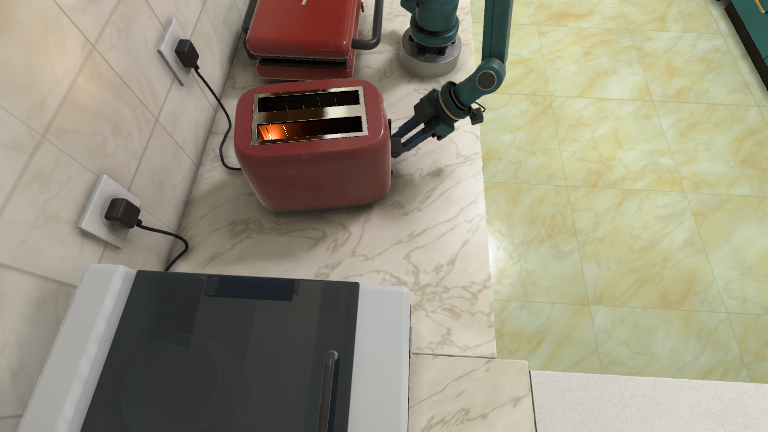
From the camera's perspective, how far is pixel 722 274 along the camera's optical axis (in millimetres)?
1610

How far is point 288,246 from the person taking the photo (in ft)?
2.231

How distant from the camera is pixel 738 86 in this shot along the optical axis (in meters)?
2.095

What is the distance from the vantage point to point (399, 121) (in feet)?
2.658

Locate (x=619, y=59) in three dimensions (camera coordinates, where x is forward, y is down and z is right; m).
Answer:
(2.176, -0.969, 1.458)

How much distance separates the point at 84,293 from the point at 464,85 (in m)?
0.596

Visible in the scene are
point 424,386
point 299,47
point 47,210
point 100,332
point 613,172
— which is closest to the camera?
point 100,332

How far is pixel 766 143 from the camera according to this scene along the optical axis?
192.3 cm

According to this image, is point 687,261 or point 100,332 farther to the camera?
point 687,261

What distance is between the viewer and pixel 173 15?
0.644 meters

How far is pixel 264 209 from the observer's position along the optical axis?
71.2 centimetres

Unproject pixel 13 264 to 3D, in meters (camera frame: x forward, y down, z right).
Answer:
(0.390, 0.054, -0.411)

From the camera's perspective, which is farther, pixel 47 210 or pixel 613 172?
pixel 613 172

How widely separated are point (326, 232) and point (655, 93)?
2315mm

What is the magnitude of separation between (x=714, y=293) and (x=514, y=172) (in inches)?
40.03

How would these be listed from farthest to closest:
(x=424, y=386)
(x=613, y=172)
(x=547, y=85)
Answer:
(x=547, y=85) > (x=613, y=172) > (x=424, y=386)

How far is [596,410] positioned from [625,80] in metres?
2.198

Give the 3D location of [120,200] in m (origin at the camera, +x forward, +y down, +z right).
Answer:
(0.505, -0.022, -0.379)

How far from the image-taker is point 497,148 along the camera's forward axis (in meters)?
1.885

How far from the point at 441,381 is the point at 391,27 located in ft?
2.826

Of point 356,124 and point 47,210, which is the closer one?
point 47,210

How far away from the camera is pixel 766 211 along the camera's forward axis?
1.748 meters

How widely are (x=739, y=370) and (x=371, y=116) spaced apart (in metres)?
1.889
